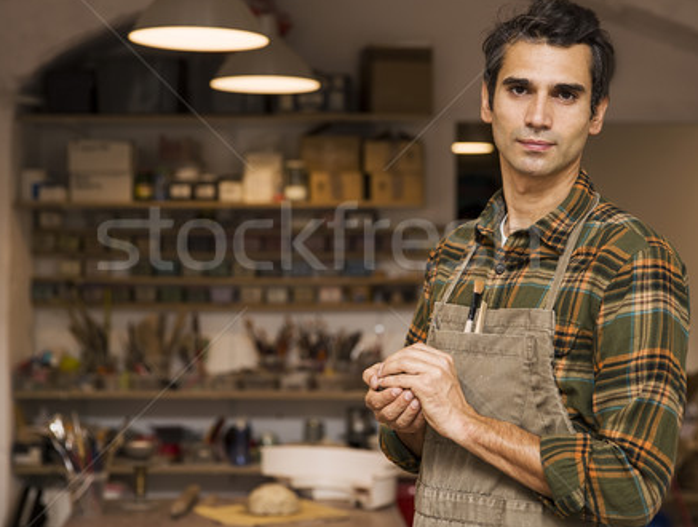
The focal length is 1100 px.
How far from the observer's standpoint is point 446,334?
172cm

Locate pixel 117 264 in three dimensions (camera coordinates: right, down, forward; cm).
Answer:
(-125, 0, 587)

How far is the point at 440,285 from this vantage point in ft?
6.05

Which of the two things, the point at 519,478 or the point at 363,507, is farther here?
the point at 363,507

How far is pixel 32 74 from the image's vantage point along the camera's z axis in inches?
213

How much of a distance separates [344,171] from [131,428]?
5.96ft

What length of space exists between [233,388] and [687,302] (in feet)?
14.3

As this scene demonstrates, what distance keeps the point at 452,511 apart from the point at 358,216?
13.7ft

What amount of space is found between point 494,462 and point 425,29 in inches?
185

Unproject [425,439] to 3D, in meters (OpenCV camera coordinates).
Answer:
(0.12, 0.28, 1.75)

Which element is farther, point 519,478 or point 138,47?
point 138,47

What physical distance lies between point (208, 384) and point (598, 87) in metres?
4.27

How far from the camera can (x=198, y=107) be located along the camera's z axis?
18.6ft

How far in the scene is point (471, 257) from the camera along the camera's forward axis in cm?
182

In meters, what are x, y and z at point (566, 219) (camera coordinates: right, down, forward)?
(0.32, -0.07, 1.64)

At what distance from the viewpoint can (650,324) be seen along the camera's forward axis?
148 cm

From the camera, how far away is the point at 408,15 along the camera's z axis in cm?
599

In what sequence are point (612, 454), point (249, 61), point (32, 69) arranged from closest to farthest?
point (612, 454) < point (249, 61) < point (32, 69)

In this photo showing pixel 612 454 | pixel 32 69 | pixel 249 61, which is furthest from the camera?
pixel 32 69

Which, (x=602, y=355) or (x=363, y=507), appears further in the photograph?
(x=363, y=507)

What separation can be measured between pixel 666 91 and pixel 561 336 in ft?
15.6

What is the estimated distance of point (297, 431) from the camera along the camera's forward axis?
6087mm

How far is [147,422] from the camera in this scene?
5.98 meters
